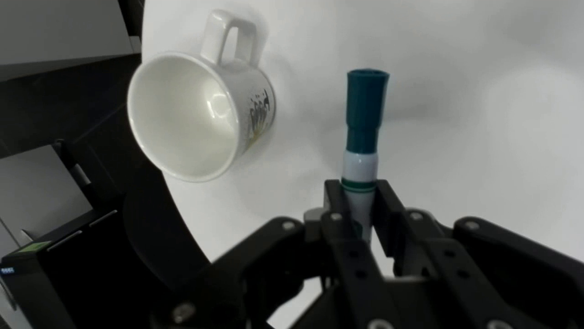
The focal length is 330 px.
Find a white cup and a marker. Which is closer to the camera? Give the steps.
White cup: pixel (196, 116), depth ≈ 30.0 cm
Marker: pixel (367, 107), depth ≈ 14.1 cm
Comparison: 14.1 < 30.0
Answer: marker
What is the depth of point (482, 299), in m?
0.078
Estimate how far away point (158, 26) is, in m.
0.313
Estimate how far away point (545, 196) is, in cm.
25.7
